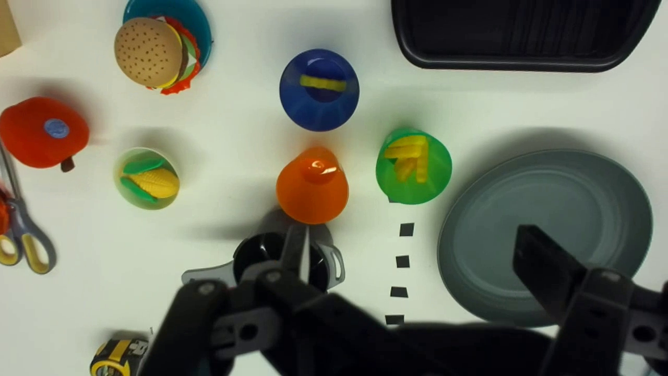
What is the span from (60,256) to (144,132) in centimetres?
25.3

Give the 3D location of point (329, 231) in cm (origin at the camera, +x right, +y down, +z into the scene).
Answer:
(-0.7, 5.6, 50.1)

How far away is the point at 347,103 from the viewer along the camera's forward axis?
406 mm

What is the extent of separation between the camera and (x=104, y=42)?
17.07 inches

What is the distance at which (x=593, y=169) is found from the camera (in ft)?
1.45

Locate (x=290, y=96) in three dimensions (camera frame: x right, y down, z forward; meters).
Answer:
(-0.046, -0.097, 0.401)

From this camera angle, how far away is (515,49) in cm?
40.8

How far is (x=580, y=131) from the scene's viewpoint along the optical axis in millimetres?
441

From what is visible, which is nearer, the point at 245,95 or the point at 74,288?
the point at 245,95

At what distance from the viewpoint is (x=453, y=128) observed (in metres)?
0.45

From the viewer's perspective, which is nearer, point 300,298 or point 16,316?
point 300,298

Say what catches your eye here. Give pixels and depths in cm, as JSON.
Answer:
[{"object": "blue cup", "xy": [319, 114], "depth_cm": 42.4}, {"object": "green cup", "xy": [412, 191], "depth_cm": 41.1}, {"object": "orange cup", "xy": [312, 195], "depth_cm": 45.8}]

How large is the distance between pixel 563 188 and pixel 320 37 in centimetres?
34.2

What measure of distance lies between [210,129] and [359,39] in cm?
20.7

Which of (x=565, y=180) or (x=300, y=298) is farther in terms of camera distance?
(x=565, y=180)

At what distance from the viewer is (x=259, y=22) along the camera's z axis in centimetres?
41.5

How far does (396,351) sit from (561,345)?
0.03 meters

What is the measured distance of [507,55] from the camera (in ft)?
1.30
